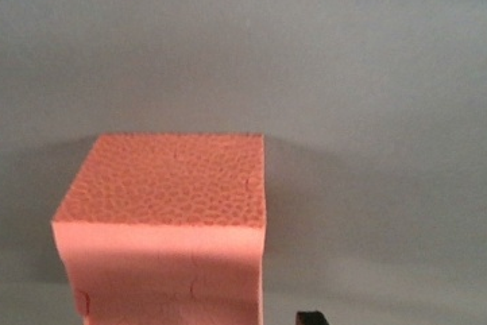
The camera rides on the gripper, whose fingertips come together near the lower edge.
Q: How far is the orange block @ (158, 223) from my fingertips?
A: I estimate 0.04 m.
